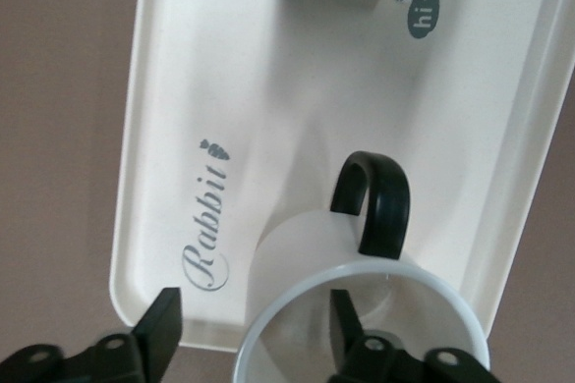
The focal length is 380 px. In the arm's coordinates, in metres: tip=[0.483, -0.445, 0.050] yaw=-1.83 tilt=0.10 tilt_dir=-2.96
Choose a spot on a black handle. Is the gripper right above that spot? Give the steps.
Black handle: pixel (366, 170)
Spot straight below the gripper: (254, 318)
Offset right in the image ≈ 0.048 m
Offset up in the image ≈ 0.064 m
Image right, in the arm's axes = (cos(yaw), sin(yaw)) = (cos(-1.83), sin(-1.83)) = (-0.256, -0.967)
Image up, in the arm's axes = (-sin(yaw), cos(yaw)) = (0.967, -0.256)
Move = offset right × image right + offset up × image up = 0.048 × (-0.256, -0.967) + 0.064 × (0.967, -0.256) = (0.050, -0.063) m
Target = tip + move = (0.483, -0.445) + (0.050, -0.063) = (0.533, -0.508) m
Length of the move = √(0.050² + (-0.063)²) = 0.080 m
Lined up (within 0.02 m)? 0.080 ≥ 0.02, so no
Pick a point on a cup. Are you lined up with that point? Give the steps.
Cup: pixel (319, 251)
Spot straight below the gripper: (254, 318)
Offset right in the image ≈ 0.027 m
Offset up in the image ≈ 0.035 m
Image right, in the arm's axes = (cos(yaw), sin(yaw)) = (cos(-1.83), sin(-1.83)) = (-0.256, -0.967)
Image up, in the arm's axes = (-sin(yaw), cos(yaw)) = (0.967, -0.256)
Move = offset right × image right + offset up × image up = 0.027 × (-0.256, -0.967) + 0.035 × (0.967, -0.256) = (0.027, -0.035) m
Target = tip + move = (0.483, -0.445) + (0.027, -0.035) = (0.510, -0.480) m
Length of the move = √(0.027² + (-0.035)²) = 0.044 m
Lined up (within 0.02 m)? 0.044 ≥ 0.02, so no
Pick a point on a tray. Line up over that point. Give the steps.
Tray: pixel (276, 67)
Spot straight below the gripper: (254, 318)
Offset right in the image ≈ 0.014 m
Offset up in the image ≈ 0.111 m
Image right, in the arm's axes = (cos(yaw), sin(yaw)) = (cos(-1.83), sin(-1.83)) = (-0.256, -0.967)
Image up, in the arm's axes = (-sin(yaw), cos(yaw)) = (0.967, -0.256)
Move = offset right × image right + offset up × image up = 0.014 × (-0.256, -0.967) + 0.111 × (0.967, -0.256) = (0.104, -0.042) m
Target = tip + move = (0.483, -0.445) + (0.104, -0.042) = (0.587, -0.487) m
Length of the move = √(0.104² + (-0.042)²) = 0.112 m
Lined up to begin with (within 0.02 m)? 0.112 ≥ 0.02, so no
